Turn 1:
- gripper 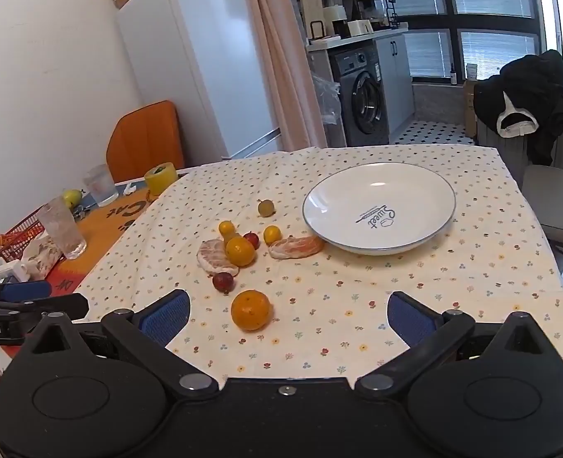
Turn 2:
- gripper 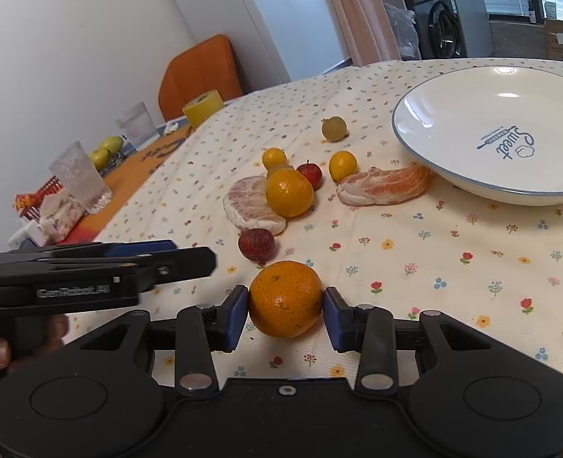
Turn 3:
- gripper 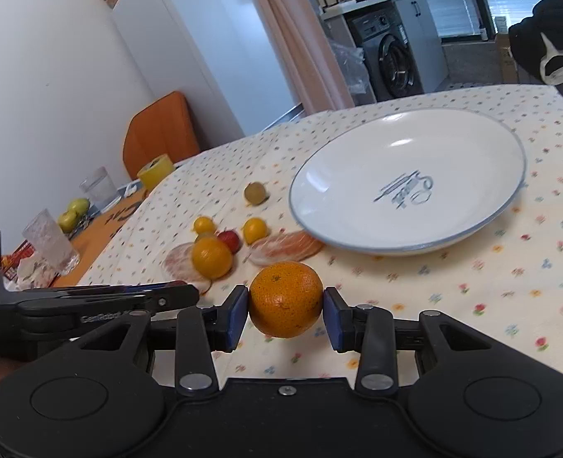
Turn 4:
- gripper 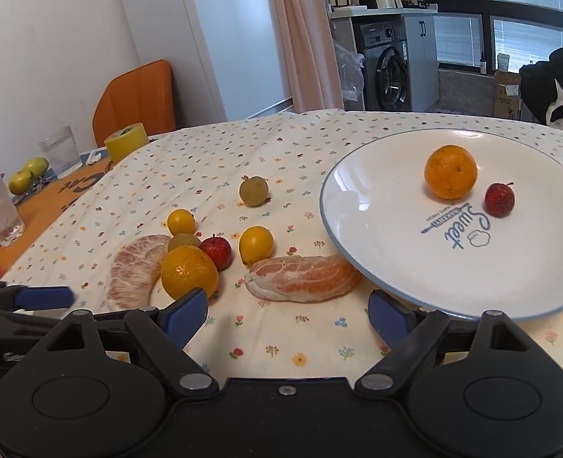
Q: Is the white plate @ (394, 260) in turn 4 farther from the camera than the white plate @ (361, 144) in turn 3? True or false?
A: false
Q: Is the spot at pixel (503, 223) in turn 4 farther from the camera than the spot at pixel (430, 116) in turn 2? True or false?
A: false
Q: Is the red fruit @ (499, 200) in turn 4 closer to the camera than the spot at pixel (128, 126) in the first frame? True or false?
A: true
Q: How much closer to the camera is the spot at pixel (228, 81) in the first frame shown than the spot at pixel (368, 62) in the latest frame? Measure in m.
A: 0.3 m
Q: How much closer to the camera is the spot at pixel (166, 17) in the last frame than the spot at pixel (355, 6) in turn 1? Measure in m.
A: 1.4 m
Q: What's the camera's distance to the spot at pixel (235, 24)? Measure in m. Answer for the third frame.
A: 0.9 m
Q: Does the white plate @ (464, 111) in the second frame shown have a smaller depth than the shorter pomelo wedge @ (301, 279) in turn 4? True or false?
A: false
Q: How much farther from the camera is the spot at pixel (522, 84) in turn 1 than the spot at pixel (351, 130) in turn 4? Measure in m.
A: 0.4 m
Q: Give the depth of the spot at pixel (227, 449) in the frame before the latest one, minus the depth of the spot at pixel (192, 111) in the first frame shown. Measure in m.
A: -1.1 m
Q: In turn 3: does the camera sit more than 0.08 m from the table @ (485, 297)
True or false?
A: true
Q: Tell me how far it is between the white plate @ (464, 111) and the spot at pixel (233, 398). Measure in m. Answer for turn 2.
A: 0.3 m
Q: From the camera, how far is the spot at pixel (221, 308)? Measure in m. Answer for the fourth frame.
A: 0.2 m
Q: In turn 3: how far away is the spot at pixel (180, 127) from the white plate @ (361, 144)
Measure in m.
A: 0.9 m
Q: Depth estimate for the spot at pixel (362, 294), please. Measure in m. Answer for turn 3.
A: 0.2 m
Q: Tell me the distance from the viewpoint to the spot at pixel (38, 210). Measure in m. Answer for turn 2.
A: 0.6 m
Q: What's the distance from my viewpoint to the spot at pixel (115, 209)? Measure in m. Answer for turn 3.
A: 0.7 m
